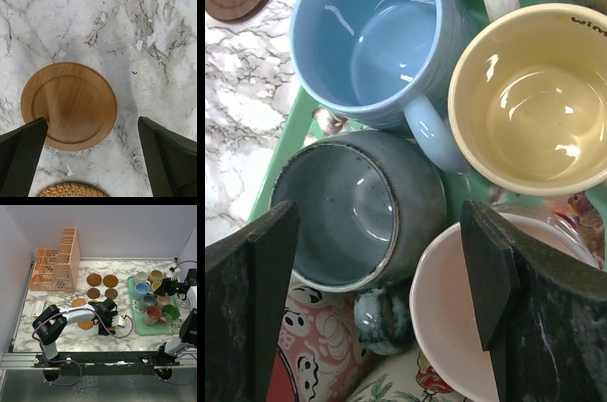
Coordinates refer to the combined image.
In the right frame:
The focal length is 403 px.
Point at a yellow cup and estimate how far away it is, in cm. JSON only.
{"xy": [549, 101], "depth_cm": 25.0}
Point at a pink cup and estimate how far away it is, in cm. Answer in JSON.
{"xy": [452, 321], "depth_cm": 20.2}
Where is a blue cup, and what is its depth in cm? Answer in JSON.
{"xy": [370, 35], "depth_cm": 28.8}
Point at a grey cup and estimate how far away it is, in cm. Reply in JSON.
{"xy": [355, 203], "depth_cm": 29.2}
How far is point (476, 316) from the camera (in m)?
0.127
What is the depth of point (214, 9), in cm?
35.8
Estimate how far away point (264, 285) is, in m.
0.109
